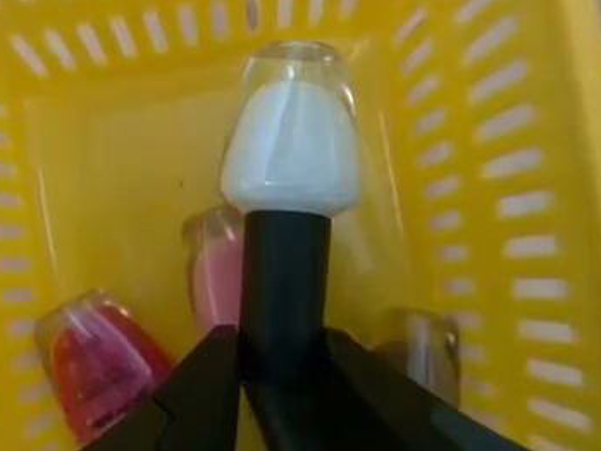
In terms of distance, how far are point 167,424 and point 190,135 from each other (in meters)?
0.08

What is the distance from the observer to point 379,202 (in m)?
0.13

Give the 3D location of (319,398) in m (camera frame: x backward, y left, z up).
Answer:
(-0.097, -0.003, -0.030)

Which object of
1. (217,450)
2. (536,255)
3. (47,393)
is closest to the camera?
(217,450)

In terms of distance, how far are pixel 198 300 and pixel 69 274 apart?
34 millimetres

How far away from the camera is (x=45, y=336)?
0.380 ft

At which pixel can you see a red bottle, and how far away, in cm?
[92,365], 11.4 cm

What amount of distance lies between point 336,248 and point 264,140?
1.54 inches

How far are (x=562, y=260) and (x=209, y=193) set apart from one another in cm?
7.4

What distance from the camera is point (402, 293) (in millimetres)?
132

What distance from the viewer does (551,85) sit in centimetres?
8.8

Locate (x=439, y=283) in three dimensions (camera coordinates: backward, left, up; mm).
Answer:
(-124, -29, -12)

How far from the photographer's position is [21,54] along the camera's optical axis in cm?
11.3

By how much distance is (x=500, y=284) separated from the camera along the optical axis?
4.14 inches

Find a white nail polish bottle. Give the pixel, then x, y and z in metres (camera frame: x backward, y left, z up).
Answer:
(288, 140), at (-0.102, 0.003, 0.015)

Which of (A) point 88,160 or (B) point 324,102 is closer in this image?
(B) point 324,102

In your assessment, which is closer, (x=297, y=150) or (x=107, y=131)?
(x=297, y=150)

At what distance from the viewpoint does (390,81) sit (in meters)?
0.13

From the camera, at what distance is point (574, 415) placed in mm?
91
